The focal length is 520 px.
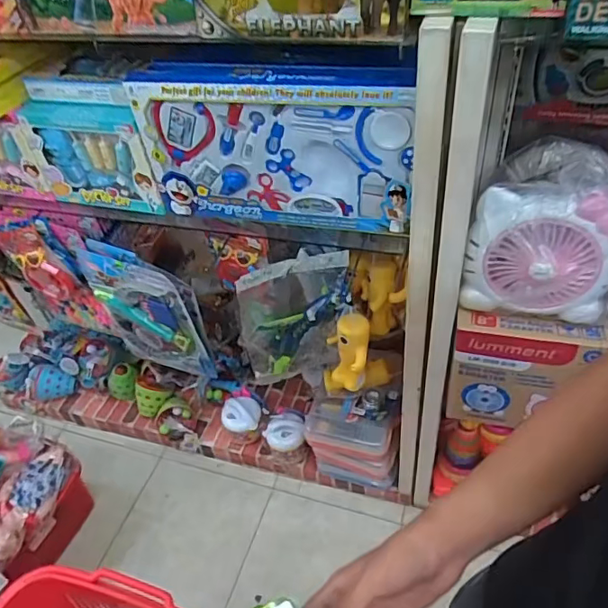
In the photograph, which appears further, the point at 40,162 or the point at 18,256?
the point at 18,256

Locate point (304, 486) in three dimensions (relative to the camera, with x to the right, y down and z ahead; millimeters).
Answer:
(2, 539, 1549)

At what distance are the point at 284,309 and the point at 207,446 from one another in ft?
1.995

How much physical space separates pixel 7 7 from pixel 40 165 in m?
0.310

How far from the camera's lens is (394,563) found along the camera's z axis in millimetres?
428

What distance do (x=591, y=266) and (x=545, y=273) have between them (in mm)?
76

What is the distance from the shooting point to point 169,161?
0.976m

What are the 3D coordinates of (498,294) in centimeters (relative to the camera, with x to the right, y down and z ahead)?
(35.3, -1.8, 93.9)

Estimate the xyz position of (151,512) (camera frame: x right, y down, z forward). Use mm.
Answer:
(-443, 608, 1545)

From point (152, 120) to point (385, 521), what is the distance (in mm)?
1198

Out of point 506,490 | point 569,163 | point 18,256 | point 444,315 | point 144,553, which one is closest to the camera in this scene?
point 506,490

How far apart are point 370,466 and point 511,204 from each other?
32.36 inches

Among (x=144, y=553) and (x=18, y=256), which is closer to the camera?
(x=18, y=256)

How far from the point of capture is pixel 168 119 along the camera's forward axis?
91.1 cm

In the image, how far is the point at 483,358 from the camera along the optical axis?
3.235ft

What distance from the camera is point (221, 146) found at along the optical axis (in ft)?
3.071

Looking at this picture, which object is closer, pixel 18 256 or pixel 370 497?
pixel 18 256

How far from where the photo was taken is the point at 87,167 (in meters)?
1.054

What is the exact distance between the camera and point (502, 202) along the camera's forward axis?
837 millimetres

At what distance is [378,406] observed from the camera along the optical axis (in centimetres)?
136.9

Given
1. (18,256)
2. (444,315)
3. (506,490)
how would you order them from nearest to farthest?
(506,490) < (444,315) < (18,256)

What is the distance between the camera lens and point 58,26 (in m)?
0.834

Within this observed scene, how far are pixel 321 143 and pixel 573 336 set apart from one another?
0.556 meters
